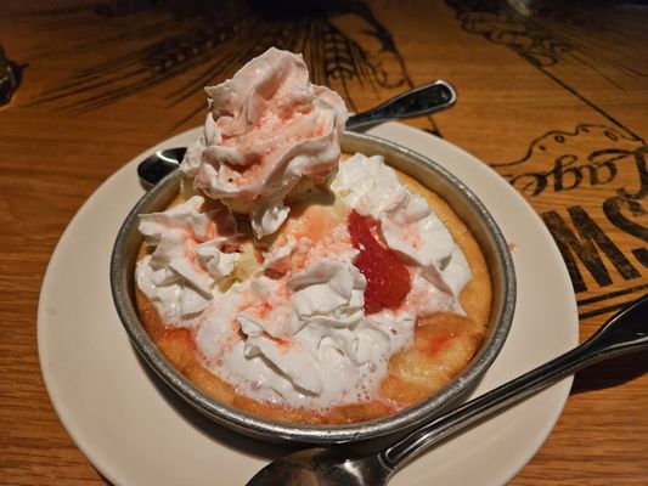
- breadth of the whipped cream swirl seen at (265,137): 5.9 cm
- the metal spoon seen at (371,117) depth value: 40.4 cm
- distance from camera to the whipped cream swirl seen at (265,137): 27.4 cm
